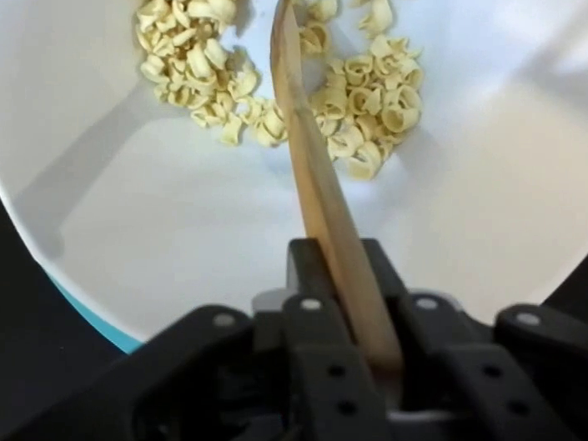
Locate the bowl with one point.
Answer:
[159, 217]

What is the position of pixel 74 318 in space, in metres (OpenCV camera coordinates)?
(-0.181, 0.081, 0.487)

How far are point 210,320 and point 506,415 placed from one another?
0.06 m

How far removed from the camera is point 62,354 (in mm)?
504

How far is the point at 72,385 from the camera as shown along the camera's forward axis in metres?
0.52

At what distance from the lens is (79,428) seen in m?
0.09

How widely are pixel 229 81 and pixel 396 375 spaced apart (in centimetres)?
21.7

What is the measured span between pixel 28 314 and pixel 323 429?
45.9cm

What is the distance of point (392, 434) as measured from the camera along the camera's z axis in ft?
0.28

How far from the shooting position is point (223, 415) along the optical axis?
0.387ft

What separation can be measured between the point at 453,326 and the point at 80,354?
1.460 feet

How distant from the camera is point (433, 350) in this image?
0.11 meters

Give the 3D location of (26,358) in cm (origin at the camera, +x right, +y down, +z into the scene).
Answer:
(-23.1, 11.9, 50.5)

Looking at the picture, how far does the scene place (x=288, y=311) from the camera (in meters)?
0.13

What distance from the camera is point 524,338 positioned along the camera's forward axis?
0.12m

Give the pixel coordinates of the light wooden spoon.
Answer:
[313, 162]
